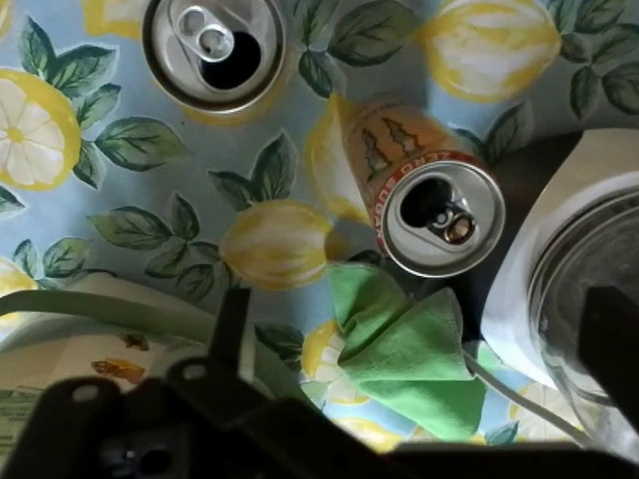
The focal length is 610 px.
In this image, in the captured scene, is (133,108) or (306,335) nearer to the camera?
(133,108)

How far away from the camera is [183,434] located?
0.112m

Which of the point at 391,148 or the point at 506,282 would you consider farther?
the point at 506,282

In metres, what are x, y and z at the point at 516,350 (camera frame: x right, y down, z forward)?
(0.136, 0.077, 0.426)

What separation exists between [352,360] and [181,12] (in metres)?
0.289

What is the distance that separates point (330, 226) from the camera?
1.406 ft

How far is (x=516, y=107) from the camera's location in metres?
0.403

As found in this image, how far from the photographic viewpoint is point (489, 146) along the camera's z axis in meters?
0.412

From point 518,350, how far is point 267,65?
0.284m

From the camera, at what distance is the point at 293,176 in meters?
0.412

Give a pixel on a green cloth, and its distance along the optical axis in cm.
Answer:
(409, 355), 42.0 cm

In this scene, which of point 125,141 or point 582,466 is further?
point 125,141

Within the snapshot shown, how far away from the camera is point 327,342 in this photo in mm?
464

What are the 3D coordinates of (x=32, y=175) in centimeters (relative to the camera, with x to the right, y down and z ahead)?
(-18.9, -4.2, 39.9)

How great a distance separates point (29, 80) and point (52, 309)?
0.146 metres

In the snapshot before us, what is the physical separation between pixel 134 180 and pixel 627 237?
0.312 m

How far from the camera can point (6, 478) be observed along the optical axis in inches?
3.43

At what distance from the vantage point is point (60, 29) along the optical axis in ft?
1.191
